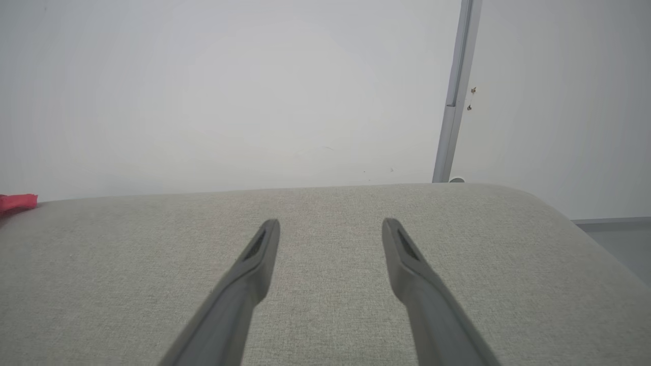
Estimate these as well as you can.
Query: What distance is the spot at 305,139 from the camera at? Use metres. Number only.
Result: 0.569
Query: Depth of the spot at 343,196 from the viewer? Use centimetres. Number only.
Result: 40.8
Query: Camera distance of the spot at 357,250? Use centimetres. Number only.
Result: 29.5
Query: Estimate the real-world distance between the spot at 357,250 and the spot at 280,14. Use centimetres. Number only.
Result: 43.9
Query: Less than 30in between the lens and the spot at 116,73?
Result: yes
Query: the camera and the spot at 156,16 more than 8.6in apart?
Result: yes
